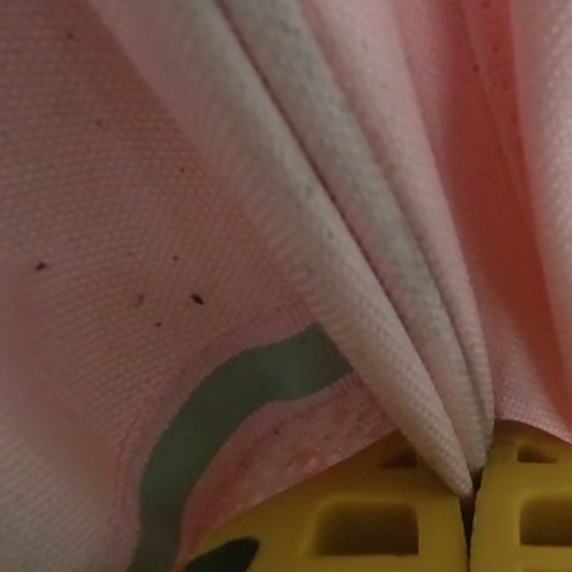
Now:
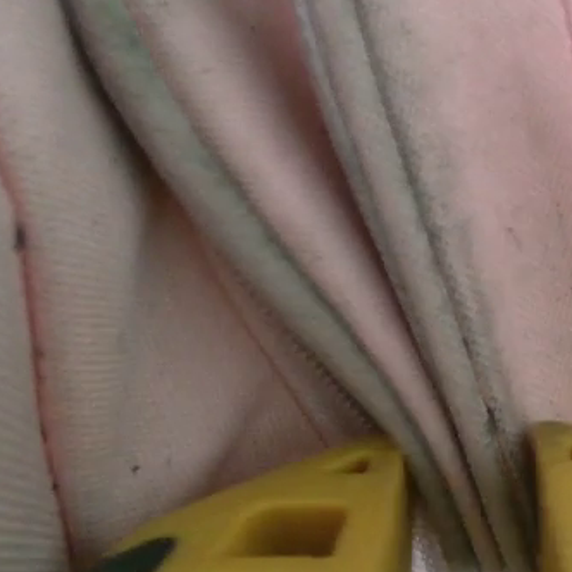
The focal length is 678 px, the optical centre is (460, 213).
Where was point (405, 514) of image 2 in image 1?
on the gripper
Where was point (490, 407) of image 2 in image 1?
moved
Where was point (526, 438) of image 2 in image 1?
on the gripper
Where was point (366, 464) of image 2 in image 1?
on the gripper
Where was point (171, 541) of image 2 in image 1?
on the gripper
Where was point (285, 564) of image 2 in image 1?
on the gripper
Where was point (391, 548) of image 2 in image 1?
on the gripper
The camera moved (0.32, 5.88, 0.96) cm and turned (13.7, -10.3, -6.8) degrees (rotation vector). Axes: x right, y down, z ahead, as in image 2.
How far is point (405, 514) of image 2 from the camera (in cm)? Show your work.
In image 1: it moves with the camera, so can't triangulate
Depth by eye ≈ 6.8 cm
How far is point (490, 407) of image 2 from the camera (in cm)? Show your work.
In image 1: it moved, so can't triangulate
Depth by eye ≈ 8.4 cm
